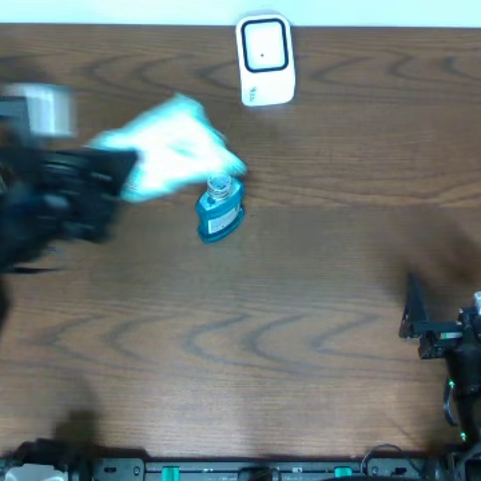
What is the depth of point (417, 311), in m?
0.71
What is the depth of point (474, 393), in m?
0.68
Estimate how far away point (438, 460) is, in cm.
71.3
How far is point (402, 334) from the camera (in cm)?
74.1
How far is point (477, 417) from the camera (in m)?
0.64
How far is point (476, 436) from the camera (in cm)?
66.0
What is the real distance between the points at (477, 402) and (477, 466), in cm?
7.0
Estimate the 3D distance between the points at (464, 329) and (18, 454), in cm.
52.8
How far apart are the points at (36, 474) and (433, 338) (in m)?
0.46
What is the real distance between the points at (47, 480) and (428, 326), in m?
0.45
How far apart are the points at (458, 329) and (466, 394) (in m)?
0.07
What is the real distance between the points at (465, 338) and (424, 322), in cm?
4.8
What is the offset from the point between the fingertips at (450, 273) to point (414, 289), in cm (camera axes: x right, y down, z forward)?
-5.3, 1.8, -2.4
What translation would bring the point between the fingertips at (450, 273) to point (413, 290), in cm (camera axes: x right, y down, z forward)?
-5.5, 2.0, -2.6
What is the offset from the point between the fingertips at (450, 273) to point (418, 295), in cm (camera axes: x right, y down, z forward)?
-5.0, 2.5, -3.3
